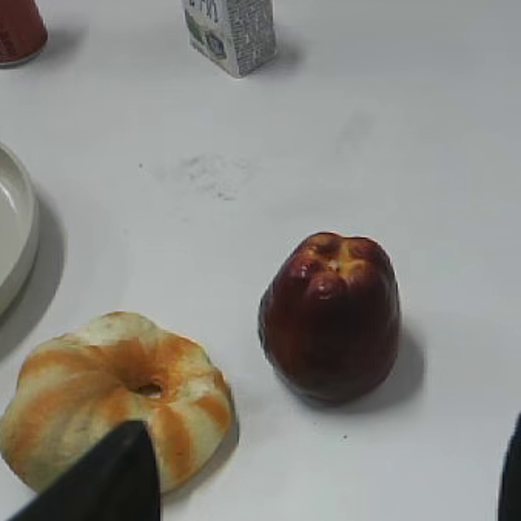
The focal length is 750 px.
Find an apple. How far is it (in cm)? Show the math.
Location: (330, 309)
Opposite edges: (329, 233), (329, 403)
Span in the image = 403 − 233 = 170 px
Physical span ≈ 8.2 cm
Distance = focal length × physical span ÷ span in the image = 750 × 8.2 ÷ 170 = 36.2 cm
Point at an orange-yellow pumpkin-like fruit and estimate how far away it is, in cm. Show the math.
Location: (111, 372)
Opposite edges: (11, 401), (230, 401)
Span in the image = 230 − 11 = 219 px
Physical span ≈ 9.9 cm
Distance = focal length × physical span ÷ span in the image = 750 × 9.9 ÷ 219 = 33.9 cm
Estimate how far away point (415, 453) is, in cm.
36.3
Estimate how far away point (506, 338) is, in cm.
39.7
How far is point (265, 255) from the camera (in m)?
0.444
